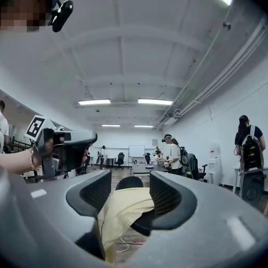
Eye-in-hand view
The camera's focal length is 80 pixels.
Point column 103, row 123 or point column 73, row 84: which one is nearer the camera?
point column 73, row 84
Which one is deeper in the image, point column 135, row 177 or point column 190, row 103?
point column 190, row 103
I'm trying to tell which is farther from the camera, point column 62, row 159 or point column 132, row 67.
point column 132, row 67
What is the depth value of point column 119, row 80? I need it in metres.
2.48
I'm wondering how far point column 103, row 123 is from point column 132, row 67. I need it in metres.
4.12
